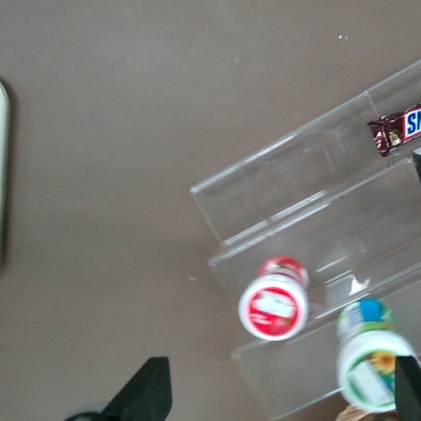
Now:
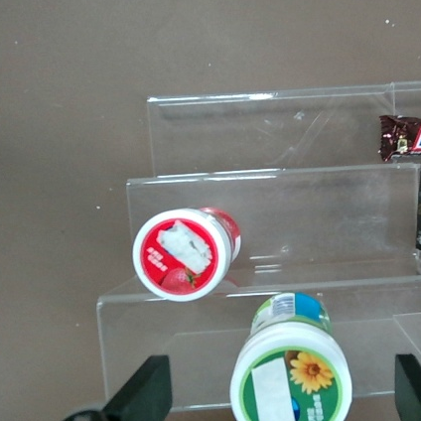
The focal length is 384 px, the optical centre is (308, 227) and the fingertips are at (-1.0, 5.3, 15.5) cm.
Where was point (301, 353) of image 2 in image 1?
[375, 353]
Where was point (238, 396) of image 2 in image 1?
[349, 388]
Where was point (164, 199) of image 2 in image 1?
[238, 262]
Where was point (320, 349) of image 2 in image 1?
[385, 346]
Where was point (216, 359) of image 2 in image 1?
[324, 362]
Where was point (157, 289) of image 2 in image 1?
[269, 337]
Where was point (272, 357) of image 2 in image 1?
[359, 362]
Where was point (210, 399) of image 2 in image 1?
[329, 389]
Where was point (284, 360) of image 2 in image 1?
[367, 361]
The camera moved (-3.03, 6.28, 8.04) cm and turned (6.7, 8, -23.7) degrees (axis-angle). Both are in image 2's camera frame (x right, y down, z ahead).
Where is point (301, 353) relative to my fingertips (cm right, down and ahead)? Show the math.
In image 1: (375, 353)
Lens distortion: small
Without the rotation = (375, 353) rotated by (-6.7, -8, 23.7) degrees = (256, 409)
Parallax in y = 409 - 353 = 56 px
Pixels from centre = 409 - 227 = 182 px
Depth = (focal length * move down - pixels from centre * move ahead) / parallax = (384 * 6.28 - 182 * 8.04) / 56 = (2411.52 - 1463.28) / 56 = 948.24 / 56 = 16.9 cm
Right of the camera = (x - centre x) * depth / focal length = (301 - 308) * 16.9 / 384 = -0.3 cm
Down from the camera = (y - centre y) * depth / focal length = (353 - 227) * 16.9 / 384 = 5.5 cm
From the fingertips = (right, down, depth) - fingertips = (-0.3, 5.5, 16.9) - (-1.0, 5.3, 15.5) = (0.7, 0.2, 1.4) cm
Would closing now pinch that exact spot? maybe
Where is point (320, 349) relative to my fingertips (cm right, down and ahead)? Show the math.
In image 1: (385, 346)
Lens distortion: small
Without the rotation = (385, 346) rotated by (-6.7, -8, 23.7) degrees = (269, 406)
Parallax in y = 406 - 349 = 57 px
Pixels from centre = 406 - 227 = 179 px
Depth = (focal length * move down - pixels from centre * move ahead) / parallax = (384 * 6.28 - 179 * 8.04) / 57 = (2411.52 - 1439.16) / 57 = 972.36 / 57 = 17.1 cm
Right of the camera = (x - centre x) * depth / focal length = (320 - 308) * 17.1 / 384 = 0.5 cm
Down from the camera = (y - centre y) * depth / focal length = (349 - 227) * 17.1 / 384 = 5.4 cm
From the fingertips = (right, down, depth) - fingertips = (0.5, 5.4, 17.1) - (-1.0, 5.3, 15.5) = (1.5, 0.1, 1.6) cm
Would closing now pinch that exact spot? maybe
